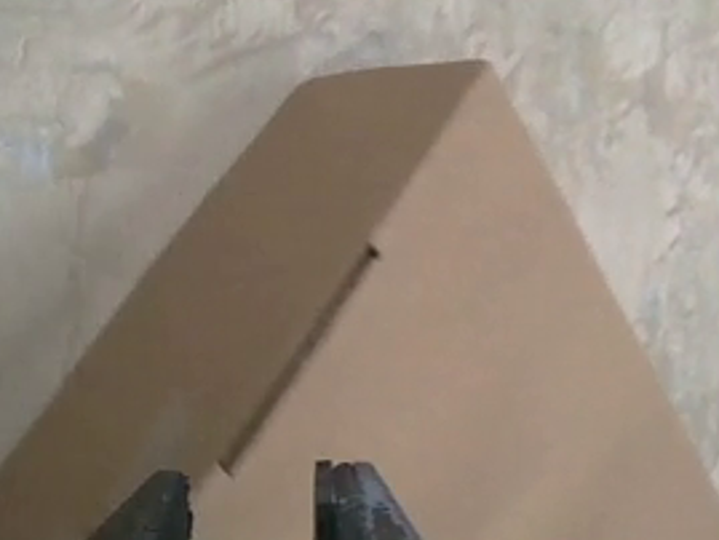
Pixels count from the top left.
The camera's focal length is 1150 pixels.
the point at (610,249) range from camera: 43.7 centimeters.
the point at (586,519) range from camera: 31.4 centimeters.
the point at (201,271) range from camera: 27.0 centimeters.
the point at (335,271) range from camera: 24.6 centimeters.
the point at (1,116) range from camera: 25.0 centimeters.
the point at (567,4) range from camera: 40.9 centimeters.
